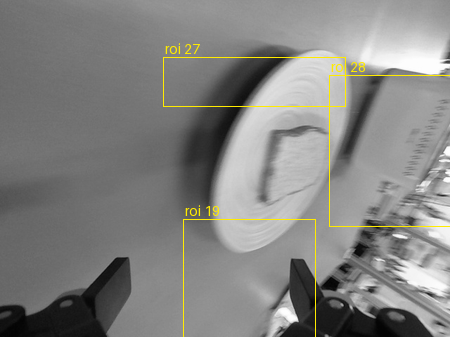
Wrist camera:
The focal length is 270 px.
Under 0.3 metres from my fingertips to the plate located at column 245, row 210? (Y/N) Y
